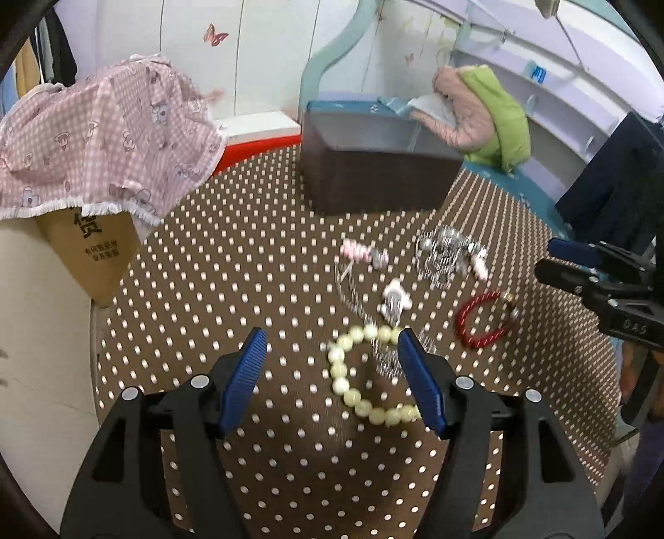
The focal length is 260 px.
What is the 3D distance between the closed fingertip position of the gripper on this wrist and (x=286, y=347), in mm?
34

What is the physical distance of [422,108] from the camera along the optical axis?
1.180 meters

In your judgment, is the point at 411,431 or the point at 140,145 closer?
the point at 411,431

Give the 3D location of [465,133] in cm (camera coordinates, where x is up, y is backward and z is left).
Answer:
(67.5, -103.5, -67.2)

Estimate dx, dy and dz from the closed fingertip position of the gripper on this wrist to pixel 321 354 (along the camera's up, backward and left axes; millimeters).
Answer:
(-17, -16, 6)

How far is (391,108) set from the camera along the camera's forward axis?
4.531 ft

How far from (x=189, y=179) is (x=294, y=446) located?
1.081 meters

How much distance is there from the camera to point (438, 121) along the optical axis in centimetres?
114.2

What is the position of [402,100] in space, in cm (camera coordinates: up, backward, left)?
(108.6, -136.5, -45.9)

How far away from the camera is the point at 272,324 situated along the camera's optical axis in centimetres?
15.5

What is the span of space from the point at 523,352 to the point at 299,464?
19.0 centimetres

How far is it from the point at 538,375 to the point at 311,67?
154.6 centimetres

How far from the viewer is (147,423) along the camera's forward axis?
0.168 feet

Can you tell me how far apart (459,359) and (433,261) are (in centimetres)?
8.7

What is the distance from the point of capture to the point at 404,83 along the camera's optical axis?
1382 mm

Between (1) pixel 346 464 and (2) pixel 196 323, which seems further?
(2) pixel 196 323

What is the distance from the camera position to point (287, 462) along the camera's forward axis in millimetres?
103

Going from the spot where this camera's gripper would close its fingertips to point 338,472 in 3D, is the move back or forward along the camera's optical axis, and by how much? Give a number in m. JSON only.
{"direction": "back", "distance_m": 0.028}

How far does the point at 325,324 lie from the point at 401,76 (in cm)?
183.6

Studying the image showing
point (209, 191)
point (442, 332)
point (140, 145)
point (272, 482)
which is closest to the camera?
point (272, 482)

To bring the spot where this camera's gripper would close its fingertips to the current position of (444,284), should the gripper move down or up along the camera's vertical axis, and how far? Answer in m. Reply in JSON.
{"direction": "up", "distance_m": 0.020}

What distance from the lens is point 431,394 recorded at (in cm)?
7.3

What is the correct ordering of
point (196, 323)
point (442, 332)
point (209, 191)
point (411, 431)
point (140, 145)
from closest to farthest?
point (411, 431) → point (196, 323) → point (442, 332) → point (209, 191) → point (140, 145)

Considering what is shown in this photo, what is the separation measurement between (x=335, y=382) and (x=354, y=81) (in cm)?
166.5

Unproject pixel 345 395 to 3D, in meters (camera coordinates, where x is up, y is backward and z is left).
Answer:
(-0.071, -0.128, -0.007)

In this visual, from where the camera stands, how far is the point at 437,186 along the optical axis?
0.230 meters

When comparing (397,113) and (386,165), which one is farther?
(397,113)
